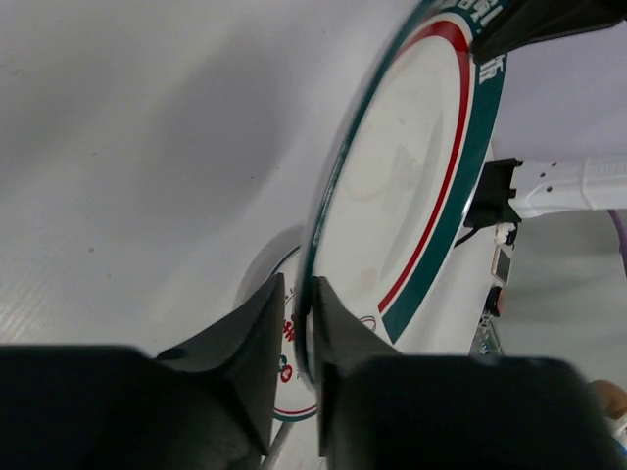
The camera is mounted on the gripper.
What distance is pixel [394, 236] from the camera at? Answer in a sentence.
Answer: It's about 222 mm away.
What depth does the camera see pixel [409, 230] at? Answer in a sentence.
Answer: Its depth is about 234 mm.
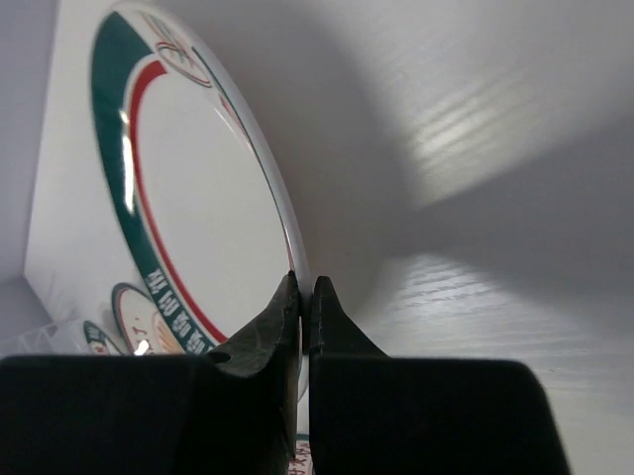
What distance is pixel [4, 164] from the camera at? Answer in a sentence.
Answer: It's about 390 mm away.
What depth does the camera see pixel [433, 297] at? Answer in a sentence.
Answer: Its depth is about 140 mm.
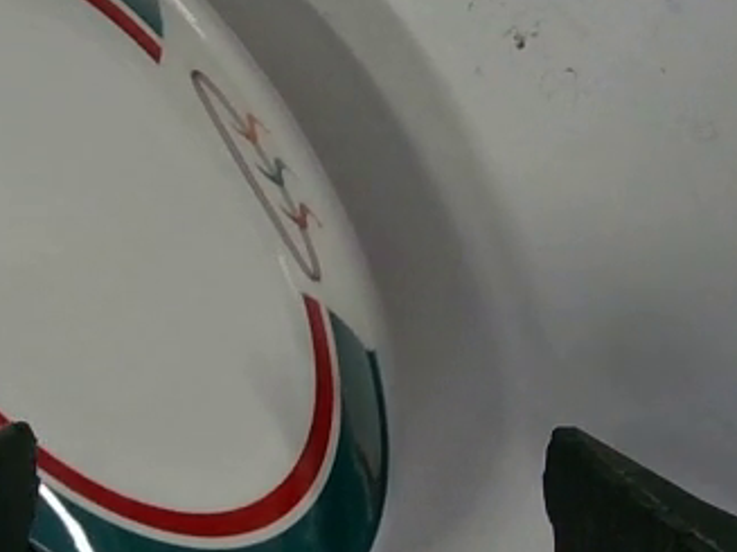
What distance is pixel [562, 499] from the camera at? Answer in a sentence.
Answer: It's about 139 mm away.
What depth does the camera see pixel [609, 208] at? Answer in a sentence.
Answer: Its depth is about 137 mm.
